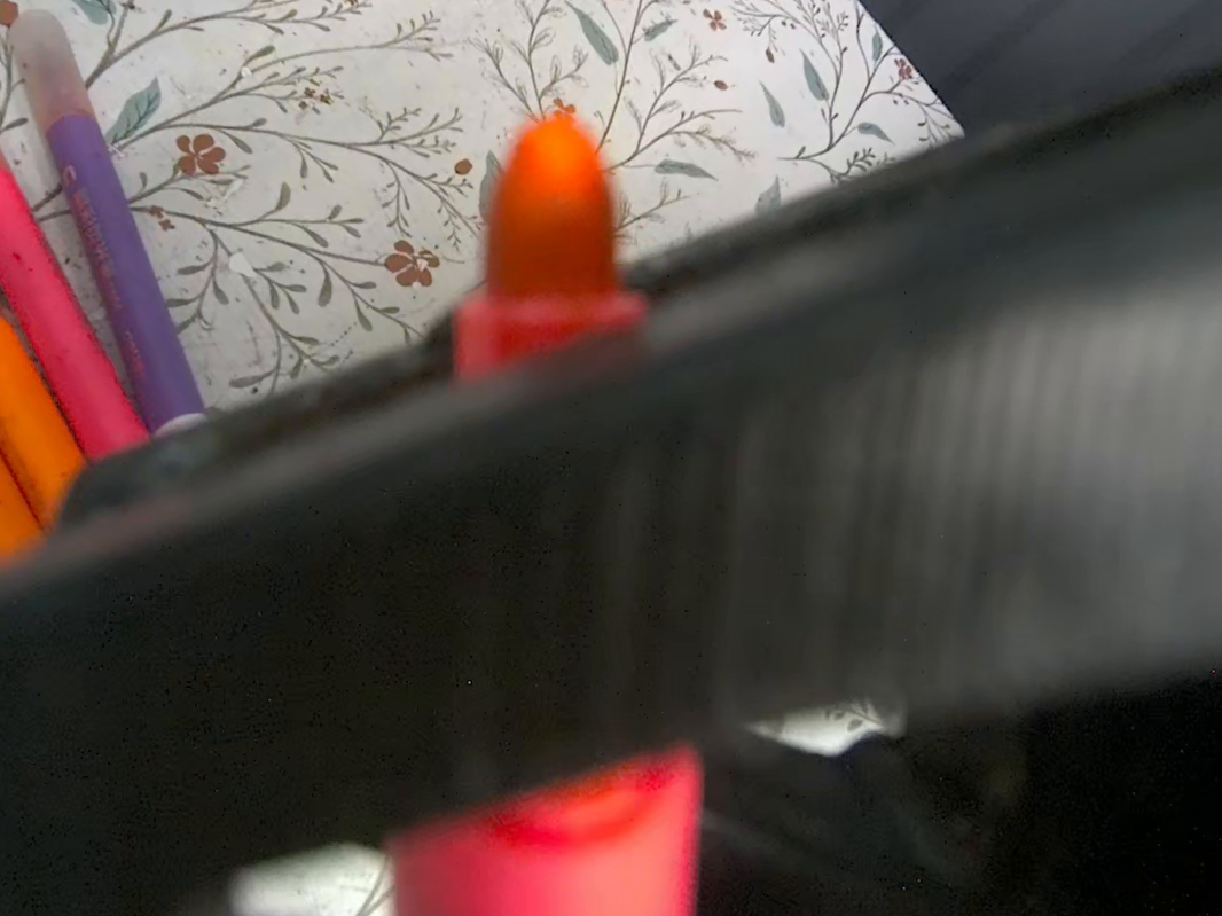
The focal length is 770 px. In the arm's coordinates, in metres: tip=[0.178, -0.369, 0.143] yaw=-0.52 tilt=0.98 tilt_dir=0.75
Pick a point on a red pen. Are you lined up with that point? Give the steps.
Red pen: at (565, 913)
Spot straight below the gripper: (314, 830)
Gap right in the picture ~ -0.023 m, ignoring height (the point only appears right of the landing spot because of the viewpoint)
Gap up in the picture ~ 0.000 m
Picture right, in the arm's axes = (cos(yaw), sin(yaw)) = (cos(-0.52), sin(-0.52)) = (0.868, -0.497)
Picture up, in the arm's axes = (-sin(yaw), cos(yaw)) = (0.497, 0.868)
Move = gap right * picture right + gap up * picture up = -0.023 * (0.868, -0.497) + 0.000 * (0.497, 0.868) = (-0.020, 0.011) m
Target = tip + move = (0.178, -0.369) + (-0.020, 0.011) = (0.158, -0.358) m
Length of the move = sqrt((-0.020)**2 + 0.011**2) = 0.023 m
Lined up (within 0.02 m)? 0.023 >= 0.02, so no
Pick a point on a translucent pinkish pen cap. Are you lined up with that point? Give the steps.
Translucent pinkish pen cap: at (38, 34)
Spot straight below the gripper: (314, 830)
Gap right in the picture ~ -0.107 m
Gap up in the picture ~ 0.199 m
Picture right, in the arm's axes = (cos(yaw), sin(yaw)) = (cos(-0.52), sin(-0.52)) = (0.868, -0.497)
Picture up, in the arm's axes = (-sin(yaw), cos(yaw)) = (0.497, 0.868)
Move = gap right * picture right + gap up * picture up = -0.107 * (0.868, -0.497) + 0.199 * (0.497, 0.868) = (0.006, 0.226) m
Target = tip + move = (0.178, -0.369) + (0.006, 0.226) = (0.184, -0.143) m
Length of the move = sqrt(0.006**2 + 0.226**2) = 0.226 m
Lined up (within 0.02 m)? 0.226 >= 0.02, so no
